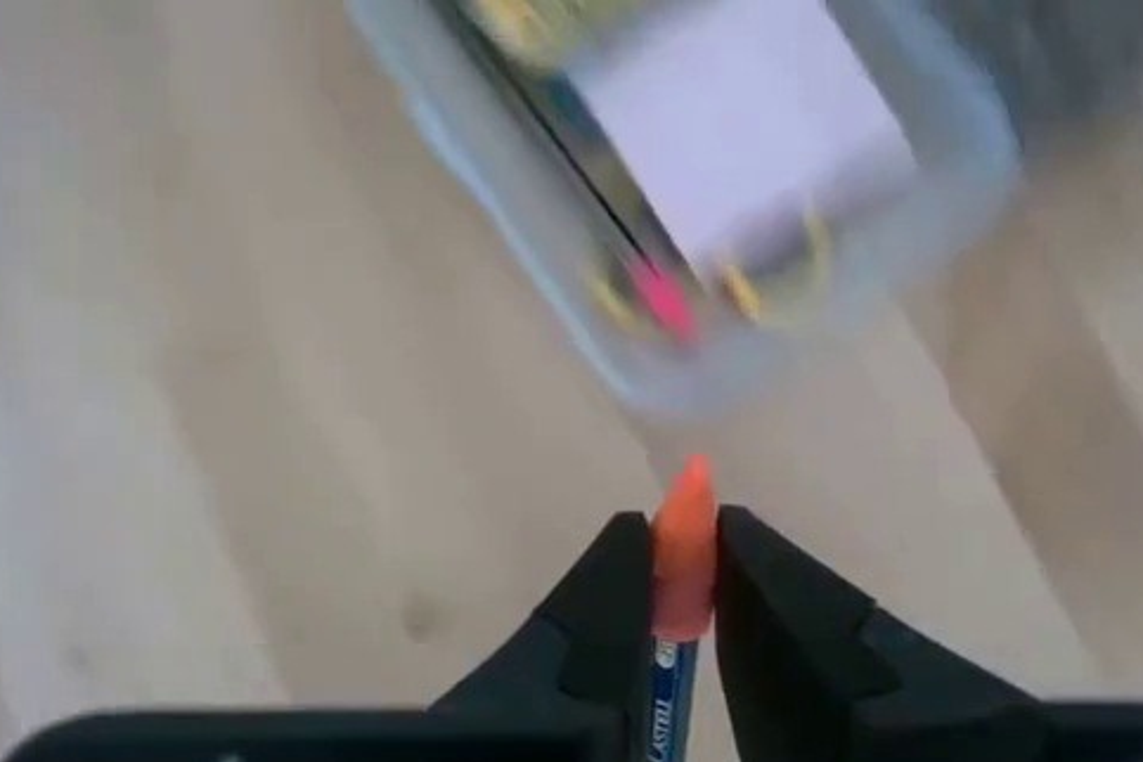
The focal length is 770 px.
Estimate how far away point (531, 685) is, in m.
0.06
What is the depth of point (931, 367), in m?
0.24
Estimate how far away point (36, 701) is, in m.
0.27
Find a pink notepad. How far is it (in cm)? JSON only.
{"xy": [732, 95], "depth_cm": 23.3}
